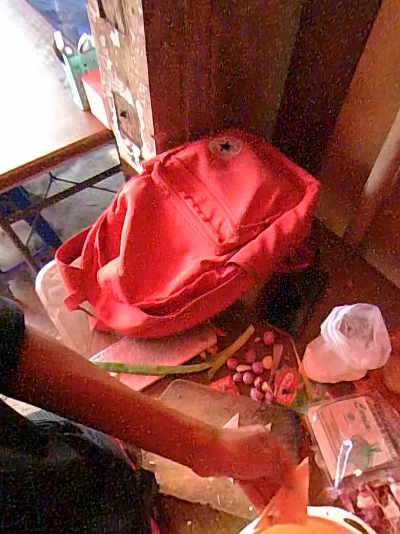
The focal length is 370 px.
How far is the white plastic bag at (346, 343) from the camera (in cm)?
59.3
